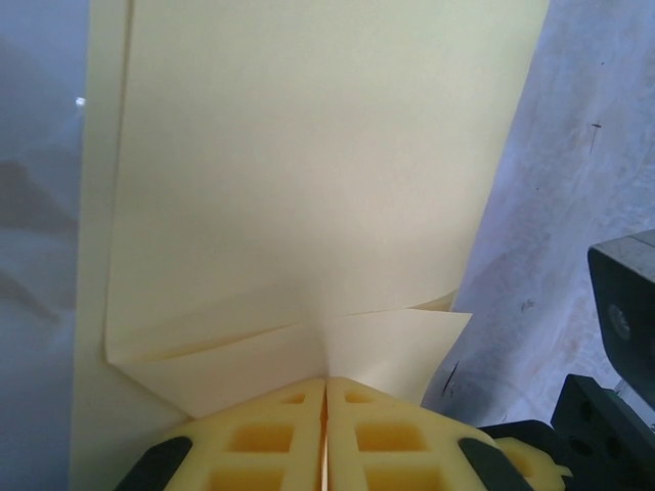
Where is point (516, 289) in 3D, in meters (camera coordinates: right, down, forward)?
(0.075, 0.016, 0.154)

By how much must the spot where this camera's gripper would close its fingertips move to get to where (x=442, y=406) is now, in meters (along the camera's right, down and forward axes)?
(0.043, 0.022, 0.050)

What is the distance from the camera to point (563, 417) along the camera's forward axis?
135 millimetres

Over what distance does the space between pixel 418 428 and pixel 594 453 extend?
0.263 ft

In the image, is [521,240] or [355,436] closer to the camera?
[355,436]

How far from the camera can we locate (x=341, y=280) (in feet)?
0.28

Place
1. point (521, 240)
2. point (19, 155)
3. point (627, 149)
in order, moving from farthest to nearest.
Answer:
point (627, 149)
point (521, 240)
point (19, 155)

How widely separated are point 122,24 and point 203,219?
27mm

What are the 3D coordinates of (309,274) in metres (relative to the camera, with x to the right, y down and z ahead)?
(-0.002, 0.005, 0.079)

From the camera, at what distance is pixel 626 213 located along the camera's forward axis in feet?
0.77

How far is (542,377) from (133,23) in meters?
0.25

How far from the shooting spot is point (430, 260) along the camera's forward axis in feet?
0.35

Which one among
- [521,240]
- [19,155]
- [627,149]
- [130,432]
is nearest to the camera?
[19,155]

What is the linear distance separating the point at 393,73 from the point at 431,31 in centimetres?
1.3

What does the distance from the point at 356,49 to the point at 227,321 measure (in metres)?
0.05

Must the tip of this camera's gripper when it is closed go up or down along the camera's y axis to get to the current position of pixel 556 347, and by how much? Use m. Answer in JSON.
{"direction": "down", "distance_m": 0.021}

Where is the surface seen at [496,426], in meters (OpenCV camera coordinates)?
(0.052, 0.052, 0.118)

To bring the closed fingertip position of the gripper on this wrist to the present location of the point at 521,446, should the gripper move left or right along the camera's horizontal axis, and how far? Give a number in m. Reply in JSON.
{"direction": "right", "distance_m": 0.054}

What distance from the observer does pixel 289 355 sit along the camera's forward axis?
8.2 cm

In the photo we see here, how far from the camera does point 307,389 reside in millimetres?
82

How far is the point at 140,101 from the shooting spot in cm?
5.0

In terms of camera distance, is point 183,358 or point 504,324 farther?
point 504,324

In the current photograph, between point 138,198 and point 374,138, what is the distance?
46mm

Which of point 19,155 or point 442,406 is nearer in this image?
point 19,155

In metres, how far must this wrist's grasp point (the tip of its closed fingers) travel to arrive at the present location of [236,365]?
0.03

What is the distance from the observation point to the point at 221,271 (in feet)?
0.22

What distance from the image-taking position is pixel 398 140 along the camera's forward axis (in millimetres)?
84
